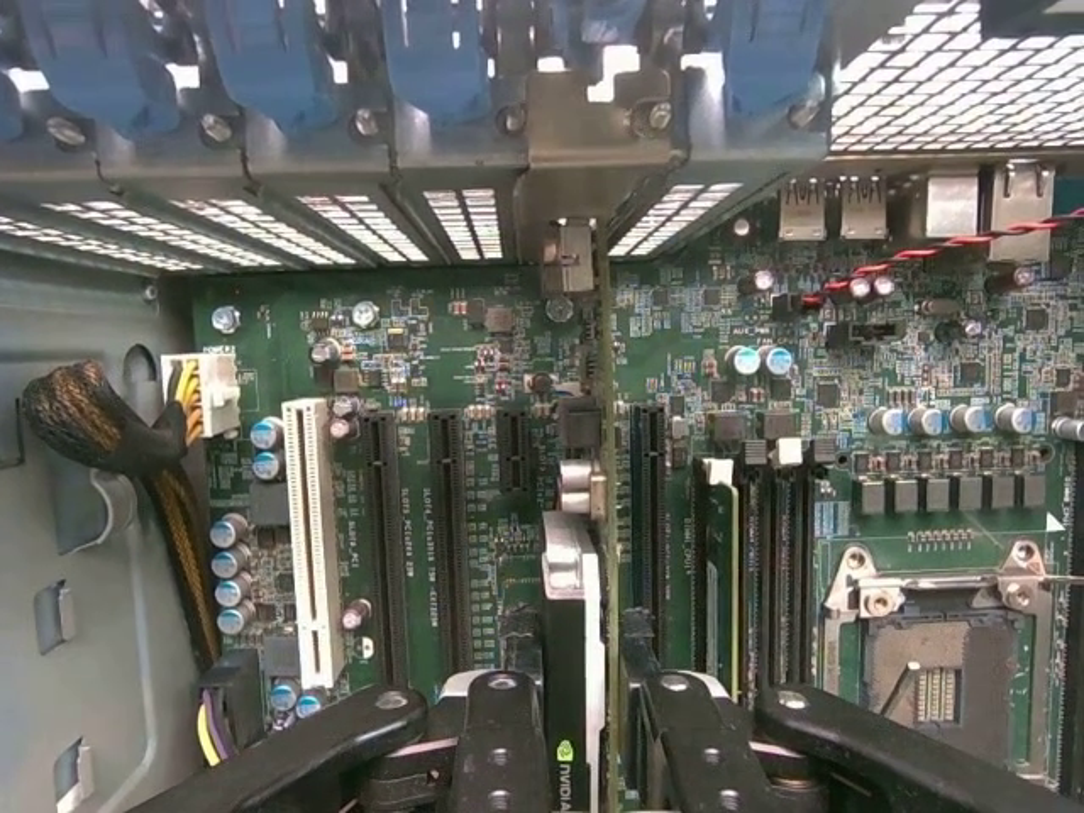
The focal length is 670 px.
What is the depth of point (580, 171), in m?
0.10
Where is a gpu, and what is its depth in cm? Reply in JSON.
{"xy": [575, 644], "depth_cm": 13.3}
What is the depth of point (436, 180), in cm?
10.0
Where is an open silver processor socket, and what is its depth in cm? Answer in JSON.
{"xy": [932, 651], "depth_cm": 21.5}
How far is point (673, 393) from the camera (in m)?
0.21
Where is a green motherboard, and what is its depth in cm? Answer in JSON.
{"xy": [425, 356], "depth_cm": 20.3}
